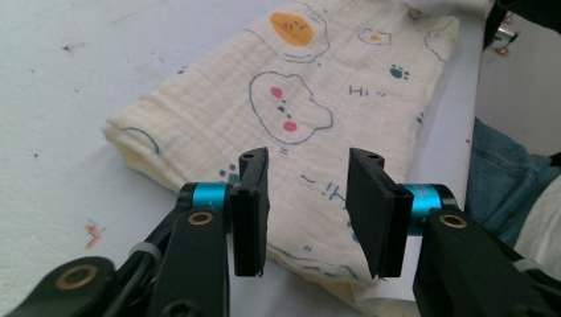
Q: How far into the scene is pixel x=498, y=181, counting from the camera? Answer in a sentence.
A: I'd estimate 30.9 cm.
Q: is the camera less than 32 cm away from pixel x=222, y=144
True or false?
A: True.
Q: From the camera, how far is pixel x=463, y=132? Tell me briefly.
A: Estimated at 20.7 cm.
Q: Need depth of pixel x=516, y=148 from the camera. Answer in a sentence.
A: I'd estimate 34.9 cm.
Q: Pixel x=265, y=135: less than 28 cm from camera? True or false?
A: True.
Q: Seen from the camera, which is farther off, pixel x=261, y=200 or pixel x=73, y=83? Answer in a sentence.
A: Pixel x=73, y=83 is further away.
